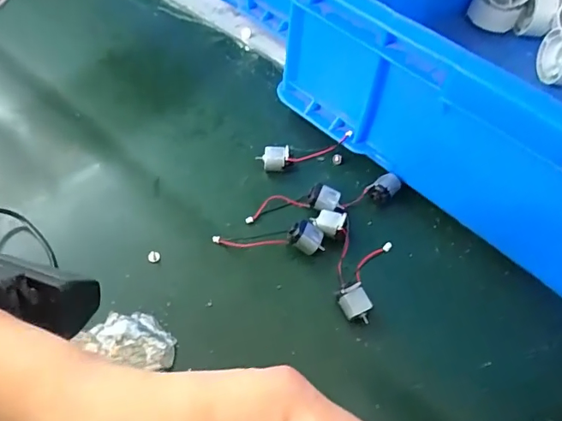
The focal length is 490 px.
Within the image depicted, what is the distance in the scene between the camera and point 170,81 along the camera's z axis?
47.4 cm

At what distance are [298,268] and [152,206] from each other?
0.415 ft

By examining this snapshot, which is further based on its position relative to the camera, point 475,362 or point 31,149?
point 31,149

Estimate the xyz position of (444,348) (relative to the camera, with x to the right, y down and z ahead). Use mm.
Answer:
(110, 93, 332)

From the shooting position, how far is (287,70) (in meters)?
0.423

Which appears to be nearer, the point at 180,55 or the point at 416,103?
the point at 416,103

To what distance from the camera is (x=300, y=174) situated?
0.408 meters

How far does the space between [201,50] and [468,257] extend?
0.322 meters

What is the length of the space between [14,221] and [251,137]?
19.6cm

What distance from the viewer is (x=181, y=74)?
0.480 meters

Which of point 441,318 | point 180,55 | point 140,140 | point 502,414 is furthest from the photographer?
point 180,55

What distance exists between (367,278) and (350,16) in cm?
18.0

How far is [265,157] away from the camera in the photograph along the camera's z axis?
1.320ft

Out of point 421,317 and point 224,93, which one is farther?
point 224,93

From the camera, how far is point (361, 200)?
0.388 meters

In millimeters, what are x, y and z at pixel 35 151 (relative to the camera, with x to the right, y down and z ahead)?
(-213, -51, 428)

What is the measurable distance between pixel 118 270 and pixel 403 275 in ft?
0.671

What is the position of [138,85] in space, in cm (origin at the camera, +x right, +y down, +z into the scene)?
(-13.7, -12.0, 47.3)

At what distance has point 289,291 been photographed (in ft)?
1.140

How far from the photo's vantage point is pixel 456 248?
1.215ft

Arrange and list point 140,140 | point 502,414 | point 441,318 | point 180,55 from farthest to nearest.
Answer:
point 180,55 > point 140,140 > point 441,318 > point 502,414

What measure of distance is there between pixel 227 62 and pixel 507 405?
374 mm

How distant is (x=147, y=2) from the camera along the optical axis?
0.556 metres
